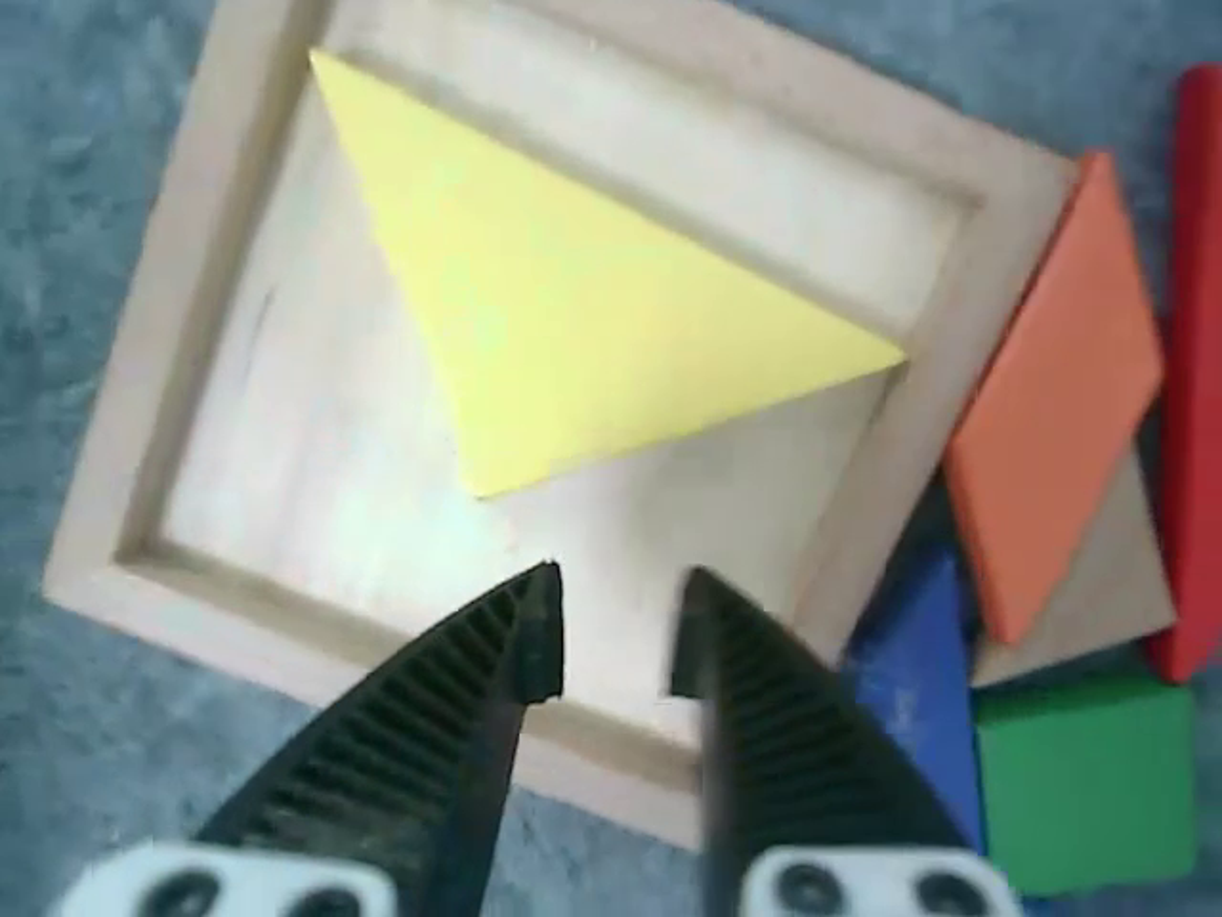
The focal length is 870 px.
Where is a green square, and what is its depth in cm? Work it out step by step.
Pixel: (1089, 784)
Edge pixels: (982, 791), (1193, 770)
Apparent size = sqrt((1193 - 982)^2 + (791 - 770)^2) = 212 px
True size ≈ 3.5 cm
Distance = focal length * true size / apparent size = 870 * 3.5 / 212 = 14.4 cm
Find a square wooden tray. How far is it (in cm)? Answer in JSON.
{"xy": [178, 325], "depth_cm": 14.0}
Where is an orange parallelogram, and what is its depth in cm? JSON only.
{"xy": [1051, 423], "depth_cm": 13.3}
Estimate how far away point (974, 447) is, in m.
0.13
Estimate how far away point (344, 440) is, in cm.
14.8
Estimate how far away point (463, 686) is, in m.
0.10
